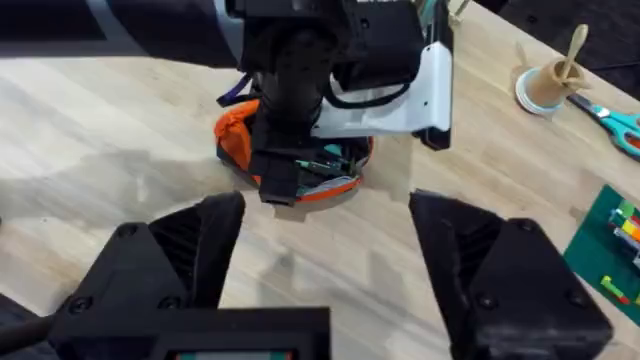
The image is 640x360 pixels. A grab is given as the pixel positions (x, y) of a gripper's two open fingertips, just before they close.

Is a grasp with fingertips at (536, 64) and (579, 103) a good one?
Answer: Yes

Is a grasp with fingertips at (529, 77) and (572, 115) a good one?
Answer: No

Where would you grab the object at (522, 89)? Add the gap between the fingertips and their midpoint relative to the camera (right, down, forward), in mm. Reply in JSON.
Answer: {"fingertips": [[540, 65], [580, 94]], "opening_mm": 77, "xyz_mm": [370, -149, 572]}

